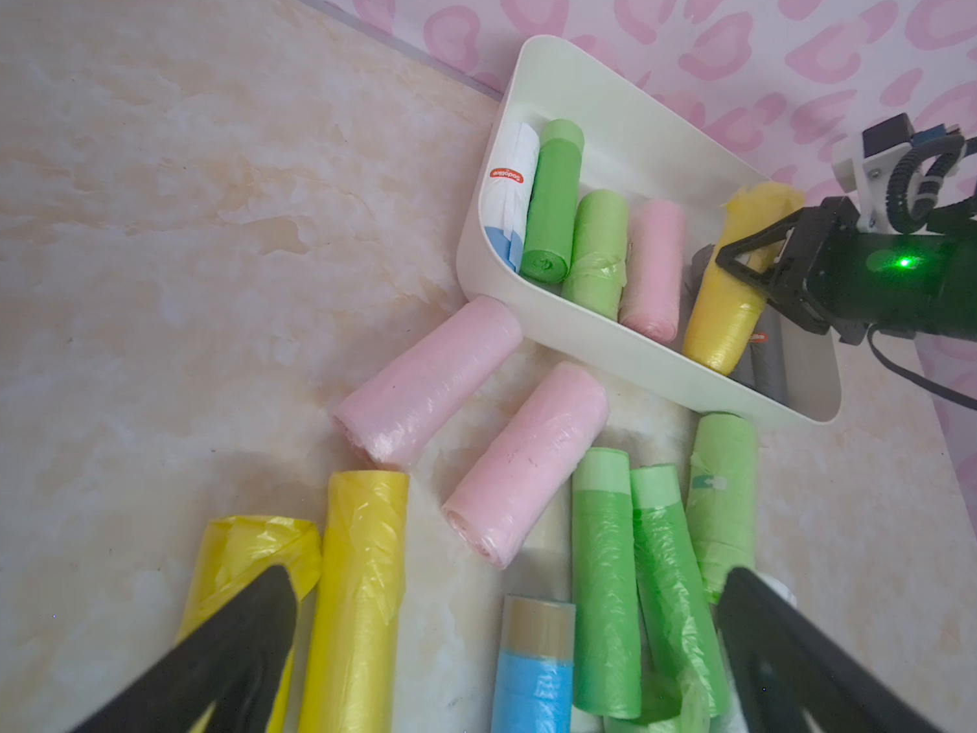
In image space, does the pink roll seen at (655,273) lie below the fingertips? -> No.
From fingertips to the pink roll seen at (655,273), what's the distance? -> 33.5 cm in a straight line.
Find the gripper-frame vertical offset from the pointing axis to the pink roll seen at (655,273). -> You'd move 3.3 cm down.
